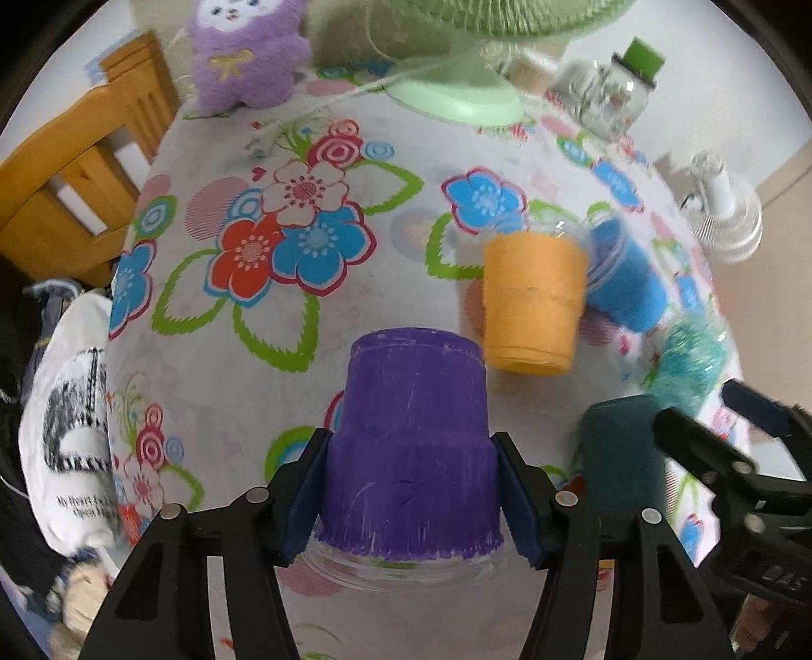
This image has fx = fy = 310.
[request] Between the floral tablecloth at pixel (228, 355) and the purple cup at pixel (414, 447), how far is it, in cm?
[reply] 14.6
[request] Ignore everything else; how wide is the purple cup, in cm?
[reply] 5.3
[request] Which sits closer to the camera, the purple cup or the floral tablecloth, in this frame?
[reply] purple cup
